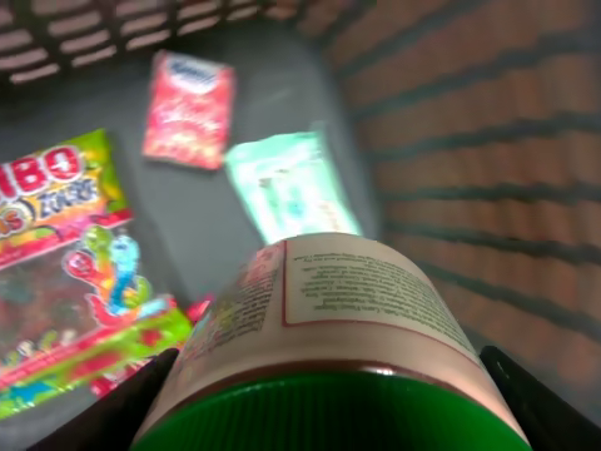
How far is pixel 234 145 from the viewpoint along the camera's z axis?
0.328 meters

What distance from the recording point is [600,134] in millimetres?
167

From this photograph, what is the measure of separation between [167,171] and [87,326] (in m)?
0.123

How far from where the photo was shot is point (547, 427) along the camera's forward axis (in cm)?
5.9

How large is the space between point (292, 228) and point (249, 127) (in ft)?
0.290

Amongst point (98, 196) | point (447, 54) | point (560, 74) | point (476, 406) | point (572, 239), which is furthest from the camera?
point (98, 196)

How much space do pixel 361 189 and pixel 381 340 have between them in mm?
302

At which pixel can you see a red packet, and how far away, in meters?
(190,112), 0.291 meters

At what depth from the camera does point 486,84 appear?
20.6 centimetres

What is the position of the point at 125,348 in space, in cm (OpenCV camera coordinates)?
(-12.6, 9.0, 30.7)

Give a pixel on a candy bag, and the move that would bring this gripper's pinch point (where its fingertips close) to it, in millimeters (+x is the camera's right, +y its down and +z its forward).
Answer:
[38,251], offset (-175, -17, 179)

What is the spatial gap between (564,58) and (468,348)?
0.513 feet

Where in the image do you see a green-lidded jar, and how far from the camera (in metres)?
(331,307), 0.072 metres

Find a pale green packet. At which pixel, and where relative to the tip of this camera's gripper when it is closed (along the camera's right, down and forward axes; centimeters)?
(293,188), offset (-1.3, -6.3, 23.2)

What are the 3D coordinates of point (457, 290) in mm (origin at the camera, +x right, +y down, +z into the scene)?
(110, 45, 275)

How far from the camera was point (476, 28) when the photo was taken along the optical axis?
0.642ft

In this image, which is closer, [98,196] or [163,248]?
[98,196]

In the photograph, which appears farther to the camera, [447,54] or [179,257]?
[179,257]

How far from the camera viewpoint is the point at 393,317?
70 millimetres

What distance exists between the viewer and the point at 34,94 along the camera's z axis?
0.289 metres

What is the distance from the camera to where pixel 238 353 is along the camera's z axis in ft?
0.214
